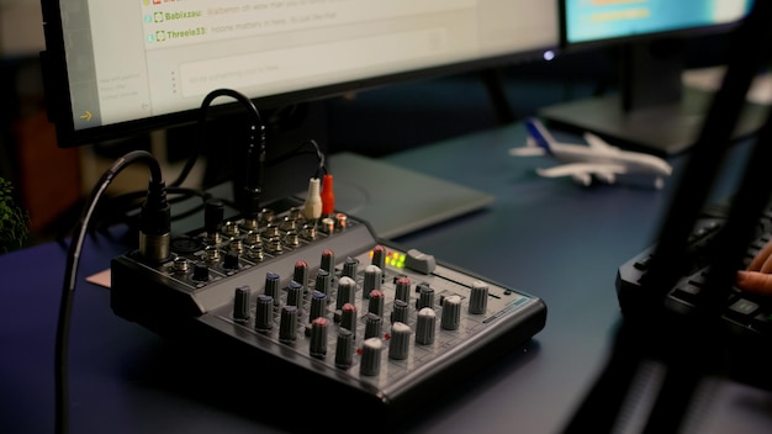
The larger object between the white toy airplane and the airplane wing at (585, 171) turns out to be the white toy airplane.
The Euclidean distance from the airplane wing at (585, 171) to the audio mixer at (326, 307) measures 396 millimetres.
